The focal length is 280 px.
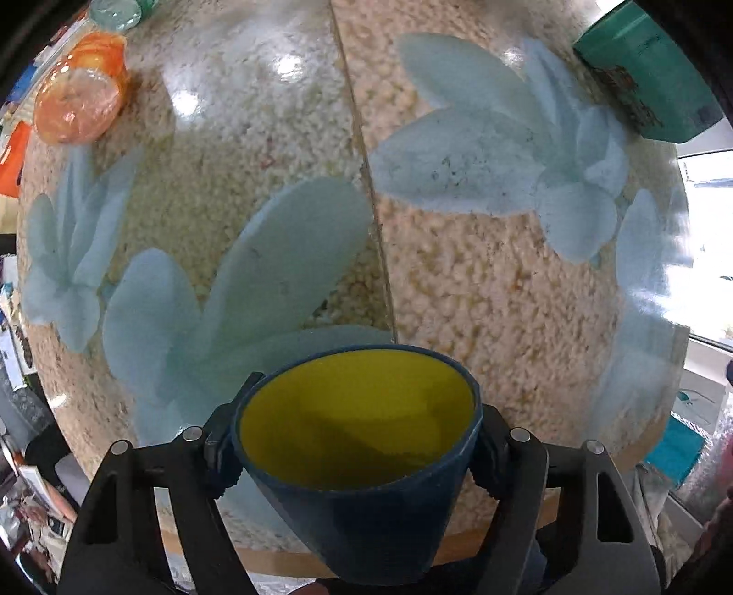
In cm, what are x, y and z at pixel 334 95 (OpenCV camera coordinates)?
(-1.4, -9.2, 10.3)

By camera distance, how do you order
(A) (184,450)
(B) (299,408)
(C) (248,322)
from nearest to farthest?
1. (A) (184,450)
2. (B) (299,408)
3. (C) (248,322)

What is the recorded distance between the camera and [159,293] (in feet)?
0.365

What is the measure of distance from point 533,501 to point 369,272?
99 millimetres

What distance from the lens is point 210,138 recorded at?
10.2 cm

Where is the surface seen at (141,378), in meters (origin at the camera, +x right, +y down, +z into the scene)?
(-0.127, 0.045, 0.117)

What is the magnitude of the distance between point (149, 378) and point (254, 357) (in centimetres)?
7.2

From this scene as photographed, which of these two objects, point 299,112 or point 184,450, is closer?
point 184,450

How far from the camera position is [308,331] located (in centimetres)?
11.8

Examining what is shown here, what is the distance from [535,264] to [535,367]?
0.054 m

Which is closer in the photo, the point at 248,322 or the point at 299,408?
the point at 299,408

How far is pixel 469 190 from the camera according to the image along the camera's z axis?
0.369 feet

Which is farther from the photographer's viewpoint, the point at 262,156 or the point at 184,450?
the point at 262,156

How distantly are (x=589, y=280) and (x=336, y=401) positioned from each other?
0.482ft

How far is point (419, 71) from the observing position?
10.2cm

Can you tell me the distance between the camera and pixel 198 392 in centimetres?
11.9

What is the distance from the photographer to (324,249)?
113mm

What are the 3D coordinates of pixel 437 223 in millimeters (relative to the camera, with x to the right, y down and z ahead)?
(30, -32, 114)

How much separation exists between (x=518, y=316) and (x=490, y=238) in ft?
0.132

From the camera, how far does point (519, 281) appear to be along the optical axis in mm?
119

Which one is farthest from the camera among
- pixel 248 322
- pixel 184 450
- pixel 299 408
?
pixel 248 322

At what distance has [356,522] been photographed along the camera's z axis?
54mm

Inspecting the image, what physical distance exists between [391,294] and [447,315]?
0.027 meters
